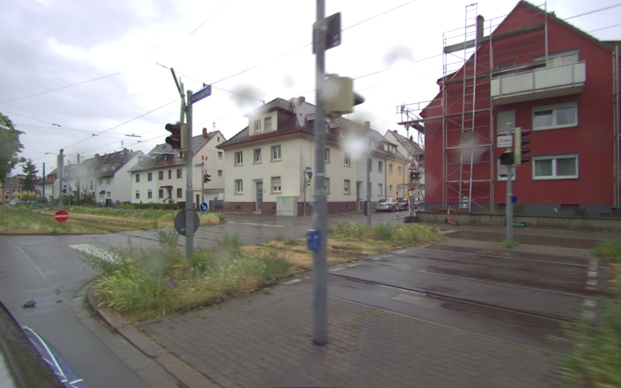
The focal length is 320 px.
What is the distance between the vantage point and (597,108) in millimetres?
16495

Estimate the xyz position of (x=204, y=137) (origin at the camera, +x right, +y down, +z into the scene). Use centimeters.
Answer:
(-1562, -827, 4988)

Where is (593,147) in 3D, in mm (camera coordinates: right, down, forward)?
(14796, -2268, 16557)

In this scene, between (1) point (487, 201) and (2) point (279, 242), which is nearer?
(2) point (279, 242)

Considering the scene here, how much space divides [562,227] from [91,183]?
8341cm

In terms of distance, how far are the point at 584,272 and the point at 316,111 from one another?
20.1 meters

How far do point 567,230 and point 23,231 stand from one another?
79.9ft

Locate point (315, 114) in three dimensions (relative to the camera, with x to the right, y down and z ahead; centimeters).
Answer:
(10, -79, 333)

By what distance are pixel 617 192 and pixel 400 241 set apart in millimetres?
13543

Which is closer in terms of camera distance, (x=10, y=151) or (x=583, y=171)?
(x=583, y=171)

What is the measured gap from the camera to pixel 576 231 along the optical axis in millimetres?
14021

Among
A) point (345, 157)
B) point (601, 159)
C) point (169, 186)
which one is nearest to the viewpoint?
point (601, 159)

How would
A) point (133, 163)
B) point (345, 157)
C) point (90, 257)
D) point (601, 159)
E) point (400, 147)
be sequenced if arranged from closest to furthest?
1. point (90, 257)
2. point (601, 159)
3. point (345, 157)
4. point (400, 147)
5. point (133, 163)

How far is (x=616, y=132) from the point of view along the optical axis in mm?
16057

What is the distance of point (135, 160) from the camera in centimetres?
6670

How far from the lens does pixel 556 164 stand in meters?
17.6

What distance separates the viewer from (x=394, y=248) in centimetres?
971

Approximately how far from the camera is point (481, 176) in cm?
1952

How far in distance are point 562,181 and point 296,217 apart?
17.5 metres

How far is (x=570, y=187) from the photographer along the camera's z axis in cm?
1711

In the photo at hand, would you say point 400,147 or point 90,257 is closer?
point 90,257

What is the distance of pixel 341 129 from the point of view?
33.5 m

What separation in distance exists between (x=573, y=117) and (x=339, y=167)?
1839cm
